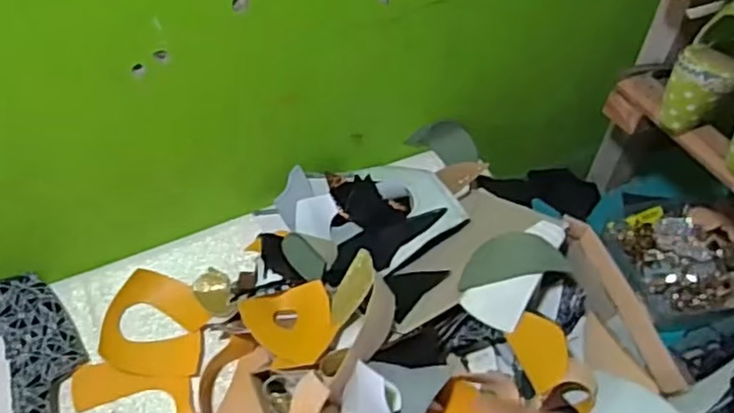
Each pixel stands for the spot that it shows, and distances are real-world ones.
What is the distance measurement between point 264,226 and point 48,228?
0.254 meters

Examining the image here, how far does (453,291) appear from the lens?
64.3 centimetres

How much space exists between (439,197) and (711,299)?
1.182 feet

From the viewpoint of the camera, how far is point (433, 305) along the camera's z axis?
0.638 m

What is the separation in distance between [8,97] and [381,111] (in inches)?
16.17

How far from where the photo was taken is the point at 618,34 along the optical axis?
86.2 cm

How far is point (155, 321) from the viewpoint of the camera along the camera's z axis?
28.88 inches

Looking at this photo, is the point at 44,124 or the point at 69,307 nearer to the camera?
the point at 44,124

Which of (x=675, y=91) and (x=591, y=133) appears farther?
(x=591, y=133)

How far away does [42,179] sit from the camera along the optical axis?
664mm

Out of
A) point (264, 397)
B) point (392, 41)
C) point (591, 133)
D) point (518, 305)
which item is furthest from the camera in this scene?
point (591, 133)

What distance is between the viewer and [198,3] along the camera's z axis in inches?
22.16

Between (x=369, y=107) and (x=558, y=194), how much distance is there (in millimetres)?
394

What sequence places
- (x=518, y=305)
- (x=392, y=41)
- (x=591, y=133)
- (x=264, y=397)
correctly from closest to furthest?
(x=264, y=397) < (x=518, y=305) < (x=392, y=41) < (x=591, y=133)

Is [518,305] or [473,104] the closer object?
[518,305]

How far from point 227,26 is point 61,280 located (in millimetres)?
389

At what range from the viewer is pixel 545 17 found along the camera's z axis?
805mm

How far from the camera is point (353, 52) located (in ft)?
2.234

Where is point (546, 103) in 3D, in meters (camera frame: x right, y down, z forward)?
(0.239, -0.142, 0.917)

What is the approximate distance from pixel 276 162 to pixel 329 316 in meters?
0.222

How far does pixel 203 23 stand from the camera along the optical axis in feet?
1.902

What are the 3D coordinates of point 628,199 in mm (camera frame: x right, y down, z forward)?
(380, -12, 1022)

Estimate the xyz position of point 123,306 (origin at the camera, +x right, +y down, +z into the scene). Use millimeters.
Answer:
(-273, 112, 702)
